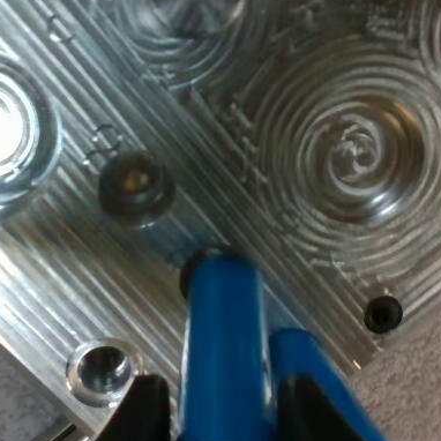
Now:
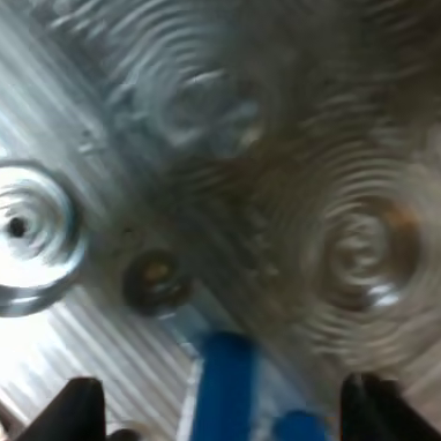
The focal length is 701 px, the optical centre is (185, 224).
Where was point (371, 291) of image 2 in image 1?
[367, 201]
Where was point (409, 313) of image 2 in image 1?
[408, 224]
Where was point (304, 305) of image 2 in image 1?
[293, 215]
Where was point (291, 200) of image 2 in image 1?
[281, 98]
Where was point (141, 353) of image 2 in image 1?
[118, 266]
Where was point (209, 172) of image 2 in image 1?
[191, 66]
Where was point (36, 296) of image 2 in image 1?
[4, 204]
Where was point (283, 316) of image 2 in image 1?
[271, 227]
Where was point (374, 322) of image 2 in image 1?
[371, 234]
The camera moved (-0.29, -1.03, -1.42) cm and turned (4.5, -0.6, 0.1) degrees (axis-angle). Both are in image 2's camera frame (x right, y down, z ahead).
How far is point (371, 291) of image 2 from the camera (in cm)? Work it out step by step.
Same point in image 1: (367, 201)
Lens distortion: small
Corrected for the turn = (367, 201) rotated by (-4.5, 0.6, -0.1) degrees = (375, 256)
Parallax in y = 256 − 291 = -35 px
Pixels from centre = 256 − 224 = 32 px
Depth = (focal length × move down − pixels from centre × move ahead) / parallax = (701 × (-1.03) − 32 × (-1.42)) / (-35) = (-722.03 − (-45.44)) / (-35) = -676.59 / (-35) = 19.3 cm
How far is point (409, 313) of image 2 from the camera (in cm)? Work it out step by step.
Same point in image 1: (408, 224)
Lens distortion: small
Corrected for the turn = (408, 224) rotated by (-4.5, 0.6, -0.1) degrees = (417, 279)
Parallax in y = 279 − 313 = -34 px
Pixels from centre = 279 − 224 = 55 px
Depth = (focal length × move down − pixels from centre × move ahead) / parallax = (701 × (-1.03) − 55 × (-1.42)) / (-34) = (-722.03 − (-78.1)) / (-34) = -643.93 / (-34) = 18.9 cm
